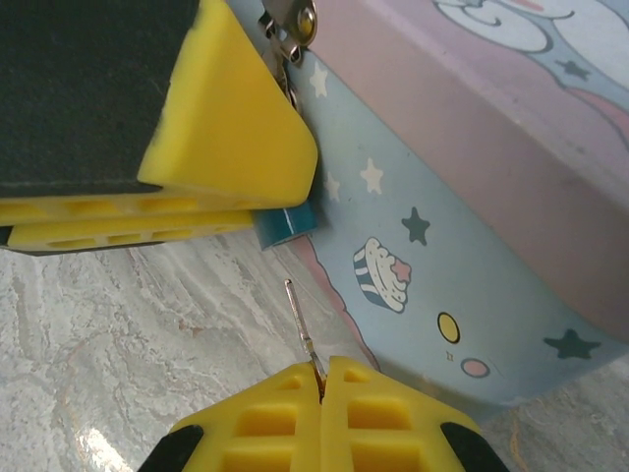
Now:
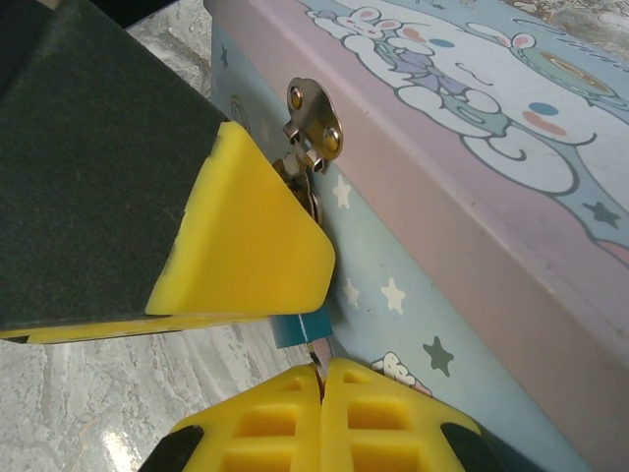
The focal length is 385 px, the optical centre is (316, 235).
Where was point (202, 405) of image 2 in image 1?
[196, 313]
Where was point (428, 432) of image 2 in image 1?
on the gripper
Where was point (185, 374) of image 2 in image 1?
[173, 287]
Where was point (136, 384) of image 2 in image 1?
[122, 305]
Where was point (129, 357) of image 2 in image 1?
[110, 281]
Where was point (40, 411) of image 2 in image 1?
[19, 346]
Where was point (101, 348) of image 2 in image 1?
[78, 277]
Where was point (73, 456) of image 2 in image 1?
[63, 381]
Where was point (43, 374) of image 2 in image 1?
[17, 311]
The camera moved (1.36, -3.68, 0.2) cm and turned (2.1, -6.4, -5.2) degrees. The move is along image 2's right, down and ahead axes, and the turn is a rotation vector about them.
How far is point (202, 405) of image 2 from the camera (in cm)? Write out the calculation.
Same point in image 1: (196, 313)
Lens distortion: small
Without the rotation = (196, 313) rotated by (-2.1, 6.4, 5.2) degrees = (234, 316)
Disparity in y = 316 - 405 = -89 px
Pixels from centre = 316 - 235 = 81 px
Depth = (focal length * move down - pixels from centre * move ahead) / disparity = (385 * (-3.68) - 81 * 0.2) / (-89) = (-1416.8 - 16.2) / (-89) = -1433 / (-89) = 16.1 cm
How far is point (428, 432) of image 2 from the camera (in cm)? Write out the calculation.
Same point in image 1: it moves with the camera, so can't triangulate
Depth by eye ≈ 6.1 cm
